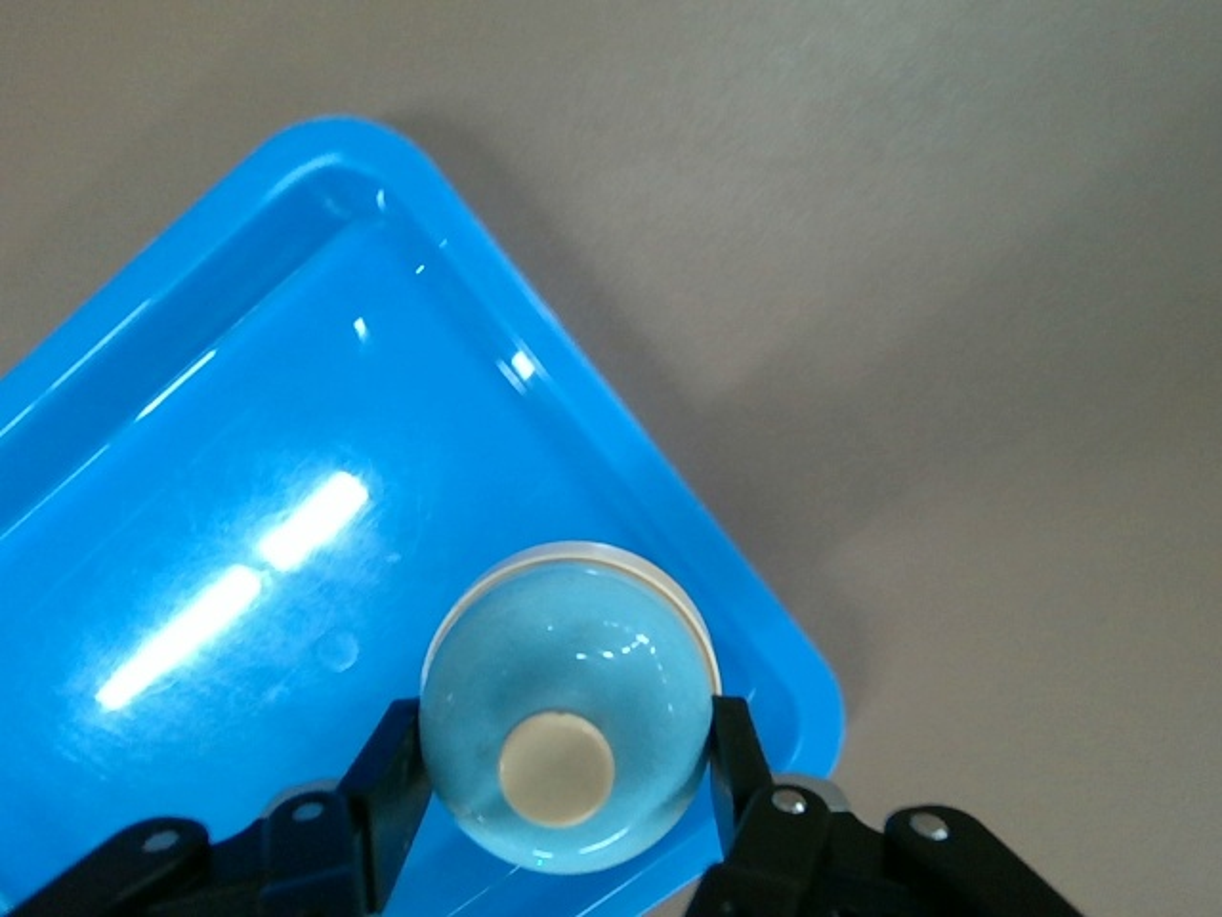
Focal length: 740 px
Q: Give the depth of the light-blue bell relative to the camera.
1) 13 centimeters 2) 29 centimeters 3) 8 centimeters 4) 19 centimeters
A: 1)
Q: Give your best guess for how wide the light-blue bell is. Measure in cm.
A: 5 centimeters.
